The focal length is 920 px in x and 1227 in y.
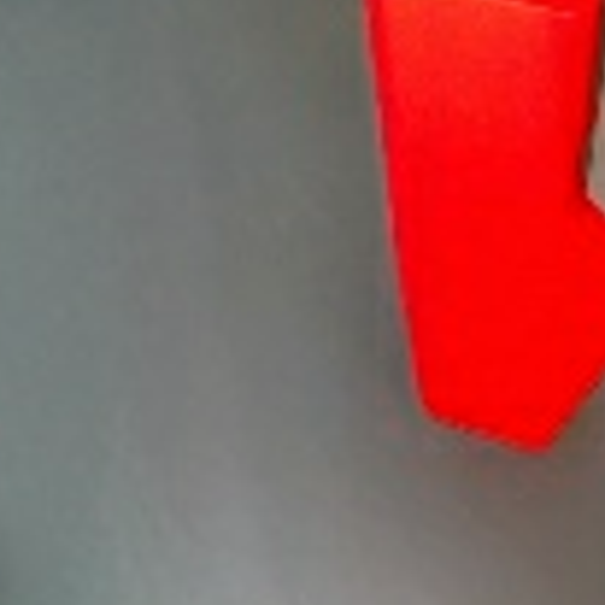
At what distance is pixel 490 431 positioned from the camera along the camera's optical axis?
0.627 feet

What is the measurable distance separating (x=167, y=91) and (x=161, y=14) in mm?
20

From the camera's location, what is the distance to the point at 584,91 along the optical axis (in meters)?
0.120

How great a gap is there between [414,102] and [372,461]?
80mm

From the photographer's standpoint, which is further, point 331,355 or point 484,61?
point 331,355

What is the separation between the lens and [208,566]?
0.642 feet

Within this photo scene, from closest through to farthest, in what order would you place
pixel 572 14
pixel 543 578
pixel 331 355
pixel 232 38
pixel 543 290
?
pixel 572 14
pixel 543 290
pixel 543 578
pixel 331 355
pixel 232 38

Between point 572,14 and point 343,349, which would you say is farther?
point 343,349

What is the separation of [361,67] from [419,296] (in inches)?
3.24

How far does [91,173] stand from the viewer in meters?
0.238

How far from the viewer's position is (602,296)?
166mm

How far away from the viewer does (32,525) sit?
0.674 ft

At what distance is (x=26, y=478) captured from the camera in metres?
0.210

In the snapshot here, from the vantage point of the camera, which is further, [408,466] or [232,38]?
[232,38]

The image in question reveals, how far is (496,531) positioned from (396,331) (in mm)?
41

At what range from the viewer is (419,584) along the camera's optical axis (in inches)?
7.37

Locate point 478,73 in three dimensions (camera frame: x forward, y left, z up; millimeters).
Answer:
(123, -24, 24)

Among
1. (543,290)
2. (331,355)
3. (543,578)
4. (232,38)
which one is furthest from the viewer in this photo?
(232,38)

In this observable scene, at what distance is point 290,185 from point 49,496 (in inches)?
2.96

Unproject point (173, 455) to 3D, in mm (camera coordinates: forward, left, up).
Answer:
(206, 27, -24)

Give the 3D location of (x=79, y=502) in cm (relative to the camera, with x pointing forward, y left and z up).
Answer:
(20.6, 4.6, -3.1)

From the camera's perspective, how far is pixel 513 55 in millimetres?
118

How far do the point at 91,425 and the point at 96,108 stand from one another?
67 mm
